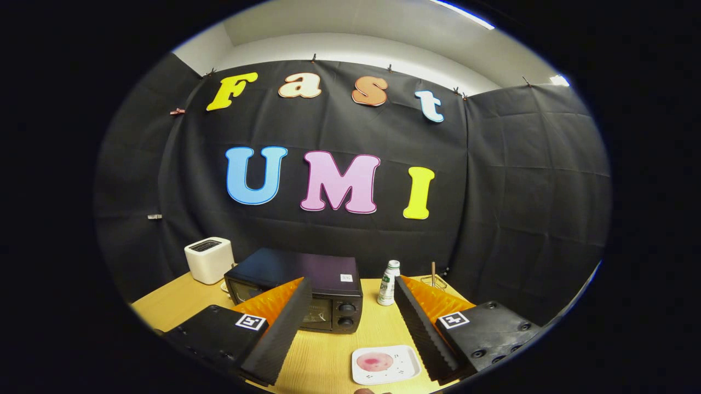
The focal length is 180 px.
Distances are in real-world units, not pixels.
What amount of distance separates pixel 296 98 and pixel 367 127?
43.6 cm

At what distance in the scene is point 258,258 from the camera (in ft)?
1.44

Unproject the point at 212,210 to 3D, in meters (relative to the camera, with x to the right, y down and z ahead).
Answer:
(-0.721, 0.039, 0.695)

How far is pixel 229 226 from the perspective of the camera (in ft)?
2.39

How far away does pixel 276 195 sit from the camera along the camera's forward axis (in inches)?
30.54

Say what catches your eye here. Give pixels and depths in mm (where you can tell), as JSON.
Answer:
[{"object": "small holder", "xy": [433, 277], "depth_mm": 545}, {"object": "black toaster oven", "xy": [314, 268], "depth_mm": 427}, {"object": "white square plate", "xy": [385, 364]}, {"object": "small white bottle", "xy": [388, 283], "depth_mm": 525}, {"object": "wooden table", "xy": [164, 306]}, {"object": "white pop-up toaster", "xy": [208, 259], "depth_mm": 440}]

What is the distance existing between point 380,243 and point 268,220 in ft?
1.87

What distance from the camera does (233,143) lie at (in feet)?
2.33

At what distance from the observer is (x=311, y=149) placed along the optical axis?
79.9 centimetres

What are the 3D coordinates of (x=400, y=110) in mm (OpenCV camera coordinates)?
(263, -620, 884)

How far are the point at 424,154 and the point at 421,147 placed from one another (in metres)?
0.05

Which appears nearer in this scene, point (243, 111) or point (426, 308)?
point (426, 308)

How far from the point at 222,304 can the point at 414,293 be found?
59.7cm

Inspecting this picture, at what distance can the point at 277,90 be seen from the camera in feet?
2.41

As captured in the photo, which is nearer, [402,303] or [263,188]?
[402,303]

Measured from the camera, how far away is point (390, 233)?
89.4 centimetres

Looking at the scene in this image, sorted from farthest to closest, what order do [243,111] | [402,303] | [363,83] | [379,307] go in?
1. [363,83]
2. [243,111]
3. [379,307]
4. [402,303]

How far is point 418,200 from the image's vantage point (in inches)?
36.27
